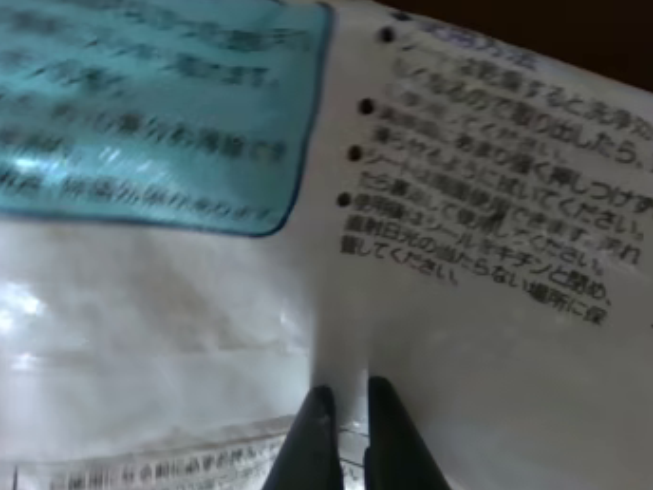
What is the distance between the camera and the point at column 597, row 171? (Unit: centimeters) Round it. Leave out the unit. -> 10
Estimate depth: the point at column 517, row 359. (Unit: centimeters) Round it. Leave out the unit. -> 11
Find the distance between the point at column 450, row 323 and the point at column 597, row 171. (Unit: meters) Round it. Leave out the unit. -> 0.04
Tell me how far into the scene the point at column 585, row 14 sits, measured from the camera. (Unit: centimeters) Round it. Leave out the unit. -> 10
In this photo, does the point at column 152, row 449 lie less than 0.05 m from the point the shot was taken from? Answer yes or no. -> No.
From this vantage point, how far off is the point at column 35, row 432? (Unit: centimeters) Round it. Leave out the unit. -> 12
